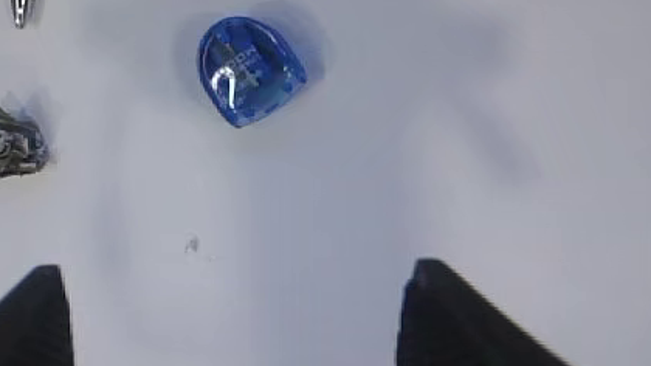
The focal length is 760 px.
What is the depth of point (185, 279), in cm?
32.0
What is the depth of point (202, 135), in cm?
31.6
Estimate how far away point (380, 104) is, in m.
0.296
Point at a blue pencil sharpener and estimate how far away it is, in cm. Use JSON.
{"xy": [253, 72], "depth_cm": 29.2}
